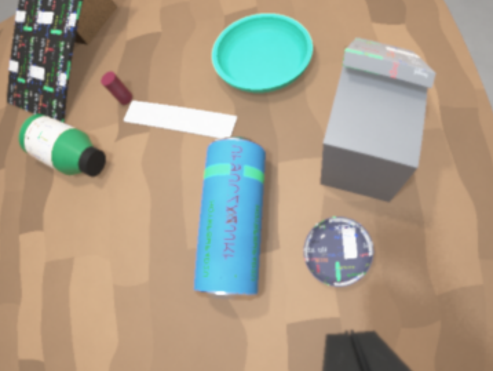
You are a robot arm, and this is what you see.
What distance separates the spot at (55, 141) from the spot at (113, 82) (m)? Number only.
0.09
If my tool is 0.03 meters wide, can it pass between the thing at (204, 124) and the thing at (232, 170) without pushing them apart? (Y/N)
N
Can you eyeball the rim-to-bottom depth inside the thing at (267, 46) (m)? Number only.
0.02
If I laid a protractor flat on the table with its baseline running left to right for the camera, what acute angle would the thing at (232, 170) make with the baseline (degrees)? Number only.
86
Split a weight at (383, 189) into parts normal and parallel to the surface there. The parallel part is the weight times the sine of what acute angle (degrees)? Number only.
90
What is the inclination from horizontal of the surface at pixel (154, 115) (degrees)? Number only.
0
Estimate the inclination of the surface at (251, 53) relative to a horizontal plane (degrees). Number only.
0
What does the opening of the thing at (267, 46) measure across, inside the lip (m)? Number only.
0.10
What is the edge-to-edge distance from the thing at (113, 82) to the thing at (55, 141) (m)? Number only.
0.05
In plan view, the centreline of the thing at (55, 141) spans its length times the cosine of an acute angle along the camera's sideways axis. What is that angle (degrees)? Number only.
25
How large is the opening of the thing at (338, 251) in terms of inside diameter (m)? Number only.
0.06
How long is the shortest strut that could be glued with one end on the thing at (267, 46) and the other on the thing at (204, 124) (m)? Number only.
0.03
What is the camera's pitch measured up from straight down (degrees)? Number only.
21
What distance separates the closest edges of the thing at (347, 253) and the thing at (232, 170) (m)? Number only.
0.04
